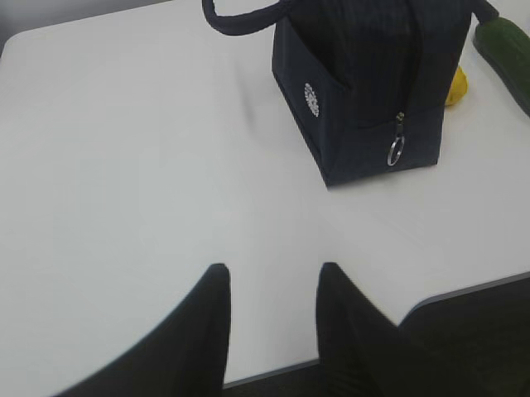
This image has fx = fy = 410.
Q: Given the gripper's current pointing direction, how far ahead of the fingertips is the round white logo near (312, 99)? Answer in a sentence.
A: The forward offset of the round white logo near (312, 99) from the gripper's fingertips along the tool axis is 309mm.
Q: How far do I shift left or right to line up with the lunch bag near (364, 92)? Answer in a sentence.
A: In the left-right direction, the lunch bag near (364, 92) is displaced from the claw by 76mm to the right.
Q: How far forward along the gripper's axis does the lunch bag near (364, 92) sit relative to the gripper's fingertips? Answer in a sentence.
A: The remaining forward travel before the fingers are even with the lunch bag near (364, 92) is 234mm.
Q: Please say whether the round white logo near (312, 99) lies to the right of the robot's hand. (yes/no)
A: yes
Q: The round white logo near (312, 99): how far above or below the gripper axis, as the wrist camera sees it? Answer in a sentence.
A: Measured in the wrist cam image, the round white logo near (312, 99)'s vertical distance from the end effector's aim line is 10mm up.
